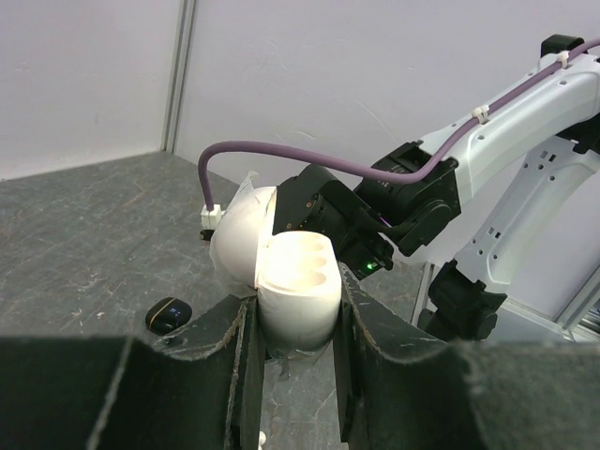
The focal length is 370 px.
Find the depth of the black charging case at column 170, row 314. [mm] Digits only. 440
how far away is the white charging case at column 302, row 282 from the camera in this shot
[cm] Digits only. 10.3
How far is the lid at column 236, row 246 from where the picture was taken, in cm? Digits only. 11.3
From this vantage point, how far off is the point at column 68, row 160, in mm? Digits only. 744
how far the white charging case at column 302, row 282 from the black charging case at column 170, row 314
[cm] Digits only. 38.5
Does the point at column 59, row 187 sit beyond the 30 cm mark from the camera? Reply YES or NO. YES
